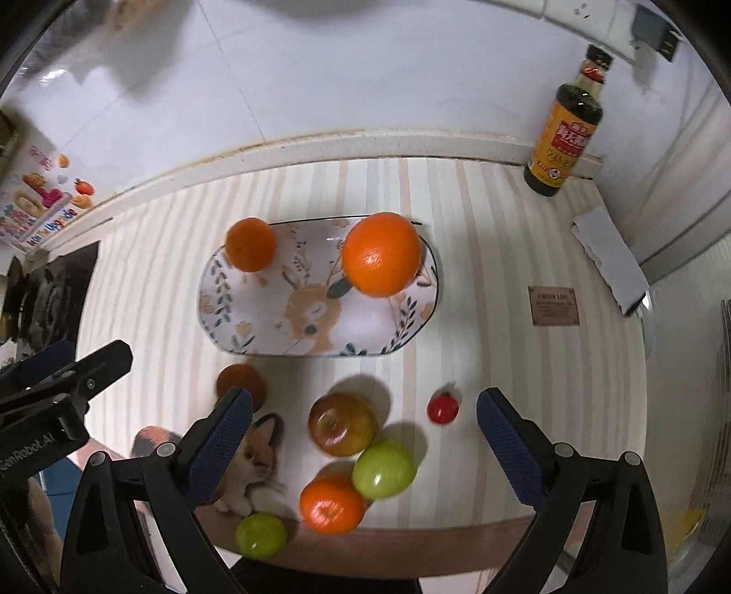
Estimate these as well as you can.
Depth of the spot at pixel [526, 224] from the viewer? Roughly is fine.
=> About 32 cm.
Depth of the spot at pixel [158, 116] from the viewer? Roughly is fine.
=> About 25 cm.
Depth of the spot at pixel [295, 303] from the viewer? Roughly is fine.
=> About 31 cm.
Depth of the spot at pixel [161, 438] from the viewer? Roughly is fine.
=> About 28 cm.
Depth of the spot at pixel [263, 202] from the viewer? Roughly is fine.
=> About 36 cm.
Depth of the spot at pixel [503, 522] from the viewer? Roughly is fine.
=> About 22 cm.
